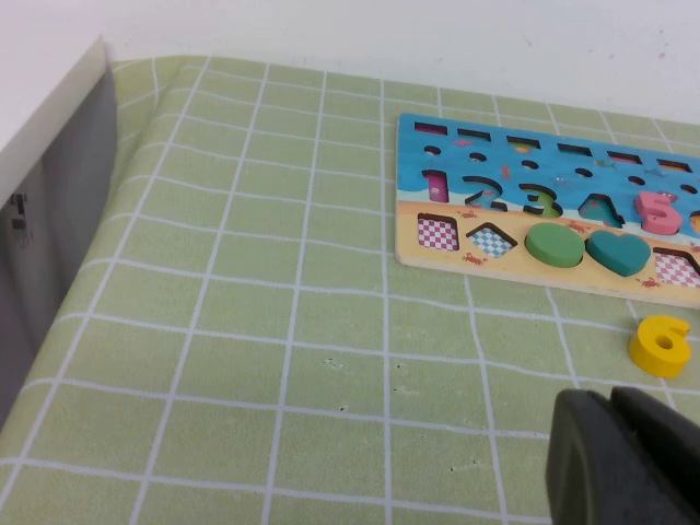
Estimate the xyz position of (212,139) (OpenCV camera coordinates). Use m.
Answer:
(-0.094, -0.087, 0.448)

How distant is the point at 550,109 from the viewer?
0.568 meters

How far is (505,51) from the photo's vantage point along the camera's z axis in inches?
22.05

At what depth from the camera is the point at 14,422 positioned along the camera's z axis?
0.264 m

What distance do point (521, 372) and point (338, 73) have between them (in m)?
0.332

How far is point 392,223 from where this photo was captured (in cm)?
40.4

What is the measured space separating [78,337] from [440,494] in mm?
172

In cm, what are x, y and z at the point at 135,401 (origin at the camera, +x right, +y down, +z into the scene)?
(-9.1, 5.5, 27.8)

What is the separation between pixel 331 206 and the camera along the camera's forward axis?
0.409 meters

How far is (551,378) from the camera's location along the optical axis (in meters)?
0.325

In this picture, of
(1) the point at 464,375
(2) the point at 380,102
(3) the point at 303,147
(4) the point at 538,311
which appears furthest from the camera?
(2) the point at 380,102

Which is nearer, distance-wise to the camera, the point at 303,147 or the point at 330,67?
the point at 303,147

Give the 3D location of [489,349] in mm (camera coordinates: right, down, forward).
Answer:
(68, 40, 334)

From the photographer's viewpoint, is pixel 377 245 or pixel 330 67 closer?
pixel 377 245

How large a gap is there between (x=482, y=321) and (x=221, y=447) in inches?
6.00

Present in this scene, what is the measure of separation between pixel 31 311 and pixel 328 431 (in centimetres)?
48.6

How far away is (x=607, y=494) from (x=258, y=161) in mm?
382

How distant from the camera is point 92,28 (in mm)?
550

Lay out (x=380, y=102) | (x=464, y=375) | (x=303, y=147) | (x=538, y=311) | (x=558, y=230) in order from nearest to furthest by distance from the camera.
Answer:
1. (x=464, y=375)
2. (x=538, y=311)
3. (x=558, y=230)
4. (x=303, y=147)
5. (x=380, y=102)

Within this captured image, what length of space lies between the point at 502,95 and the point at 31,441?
1.522 ft

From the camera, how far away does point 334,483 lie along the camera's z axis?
263 mm

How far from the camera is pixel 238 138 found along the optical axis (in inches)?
17.90

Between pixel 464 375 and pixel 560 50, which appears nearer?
pixel 464 375
